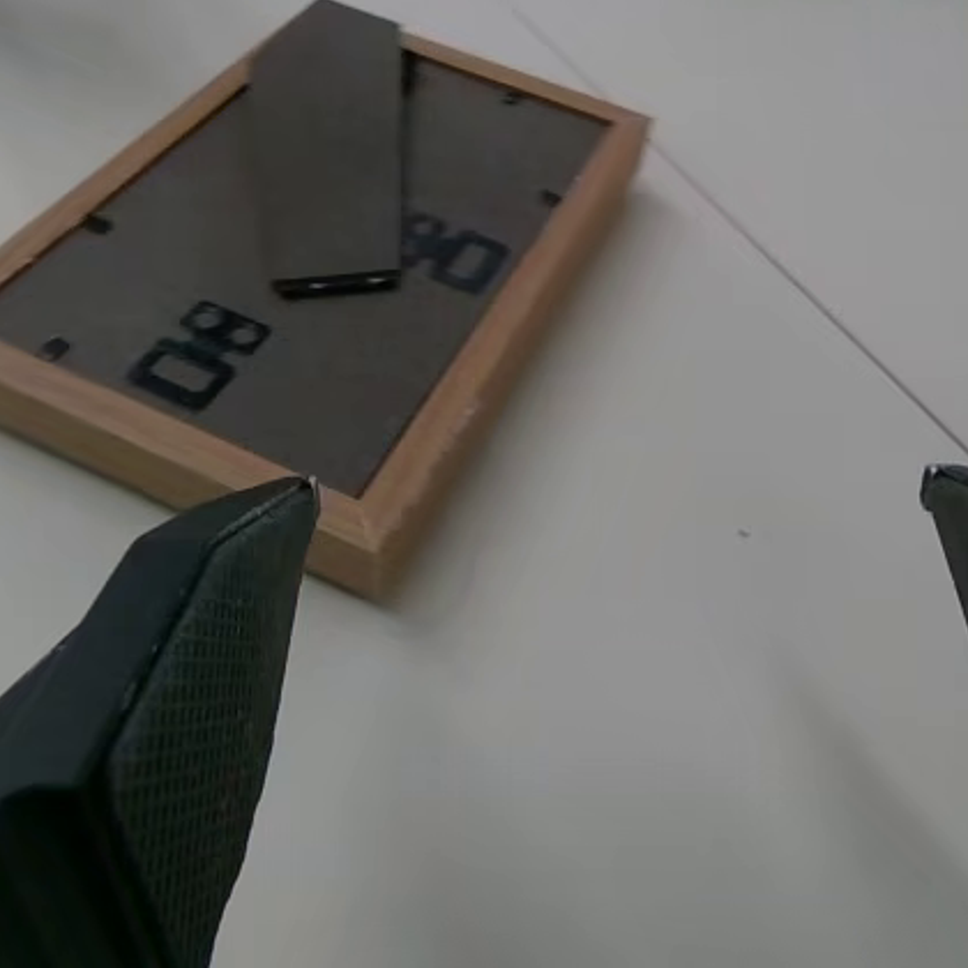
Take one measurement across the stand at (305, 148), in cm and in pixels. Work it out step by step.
Real size ~ 4.1 cm
Edges: (245, 147), (401, 150)
Apparent size = sqrt((401 - 245)**2 + (150 - 147)**2) = 156 px
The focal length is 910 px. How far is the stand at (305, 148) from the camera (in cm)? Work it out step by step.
Depth = focal length * real size / apparent size = 910 * 4.1 / 156 = 23.9 cm
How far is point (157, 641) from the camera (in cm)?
6.4
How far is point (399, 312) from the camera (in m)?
0.213
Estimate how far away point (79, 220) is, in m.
0.213
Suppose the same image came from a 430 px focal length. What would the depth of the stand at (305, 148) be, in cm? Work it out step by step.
Depth = focal length * real size / apparent size = 430 * 4.1 / 156 = 11.3 cm
